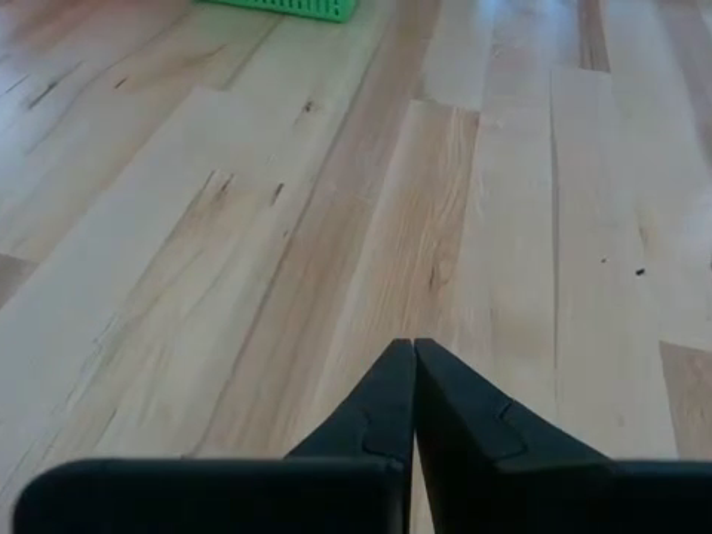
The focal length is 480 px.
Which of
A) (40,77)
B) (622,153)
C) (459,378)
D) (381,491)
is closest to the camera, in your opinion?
(381,491)

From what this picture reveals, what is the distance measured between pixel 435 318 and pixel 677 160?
19.1 centimetres

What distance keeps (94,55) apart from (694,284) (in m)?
0.376

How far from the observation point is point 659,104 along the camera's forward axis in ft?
1.017

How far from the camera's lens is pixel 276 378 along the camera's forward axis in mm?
180

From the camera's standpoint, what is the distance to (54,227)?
22.4 cm

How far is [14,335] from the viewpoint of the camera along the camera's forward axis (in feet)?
0.617

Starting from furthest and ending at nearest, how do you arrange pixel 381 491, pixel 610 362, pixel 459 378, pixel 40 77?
1. pixel 40 77
2. pixel 610 362
3. pixel 459 378
4. pixel 381 491

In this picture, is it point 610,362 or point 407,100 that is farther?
point 407,100

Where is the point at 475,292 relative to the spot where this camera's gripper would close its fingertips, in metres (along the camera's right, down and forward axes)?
(0.038, -0.009, 0.099)

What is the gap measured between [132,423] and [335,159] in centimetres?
16.1

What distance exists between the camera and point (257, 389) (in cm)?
17.7

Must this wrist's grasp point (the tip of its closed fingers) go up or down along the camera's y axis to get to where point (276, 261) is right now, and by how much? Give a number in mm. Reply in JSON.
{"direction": "up", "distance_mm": 22}

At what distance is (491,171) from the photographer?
26.0cm

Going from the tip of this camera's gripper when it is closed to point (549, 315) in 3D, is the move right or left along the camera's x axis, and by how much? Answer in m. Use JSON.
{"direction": "right", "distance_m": 0.068}

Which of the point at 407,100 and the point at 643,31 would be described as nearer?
the point at 407,100

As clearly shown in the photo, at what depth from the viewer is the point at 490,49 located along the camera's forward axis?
34.8cm

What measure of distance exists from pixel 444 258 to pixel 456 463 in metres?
0.154

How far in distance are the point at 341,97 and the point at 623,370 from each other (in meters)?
0.220

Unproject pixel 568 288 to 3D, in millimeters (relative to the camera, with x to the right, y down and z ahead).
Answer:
(95, 10, 211)

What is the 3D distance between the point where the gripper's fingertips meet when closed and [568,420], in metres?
0.096

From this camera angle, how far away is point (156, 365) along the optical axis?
0.182 metres

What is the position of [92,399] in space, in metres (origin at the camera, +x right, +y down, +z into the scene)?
(-0.093, 0.047, 0.172)

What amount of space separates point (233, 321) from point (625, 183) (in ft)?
0.716

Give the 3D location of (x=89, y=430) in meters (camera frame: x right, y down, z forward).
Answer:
(-0.091, 0.056, 0.165)

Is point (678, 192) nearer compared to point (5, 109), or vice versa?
point (678, 192)

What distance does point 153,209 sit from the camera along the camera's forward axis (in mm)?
233
